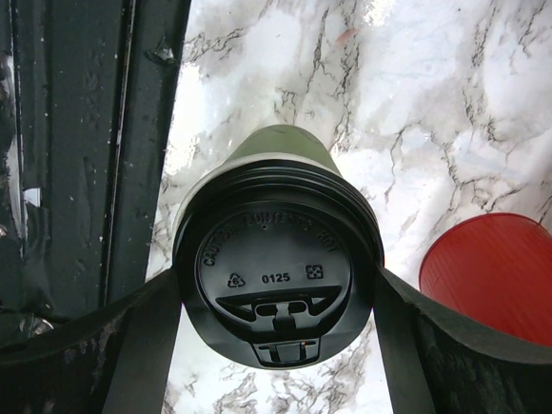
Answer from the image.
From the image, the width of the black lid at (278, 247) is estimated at 77 millimetres.
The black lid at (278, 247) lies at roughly 141 millimetres from the camera.
